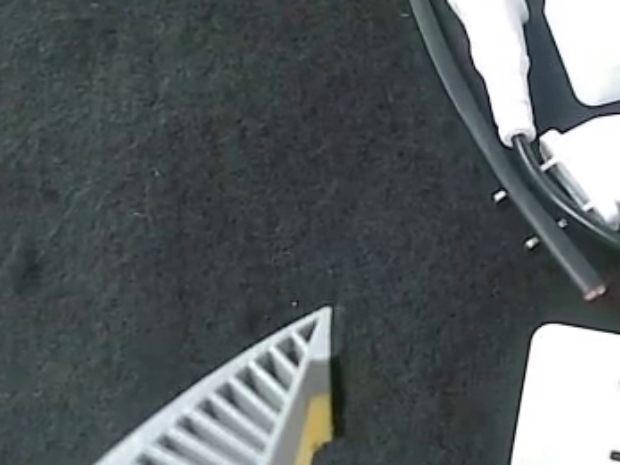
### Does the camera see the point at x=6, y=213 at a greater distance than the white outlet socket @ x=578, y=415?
Yes.

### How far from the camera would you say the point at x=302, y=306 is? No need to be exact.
Roughly 17 cm.

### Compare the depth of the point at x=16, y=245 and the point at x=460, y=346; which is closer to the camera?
The point at x=460, y=346.

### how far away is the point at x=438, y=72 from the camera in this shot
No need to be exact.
Roughly 18 cm from the viewpoint.

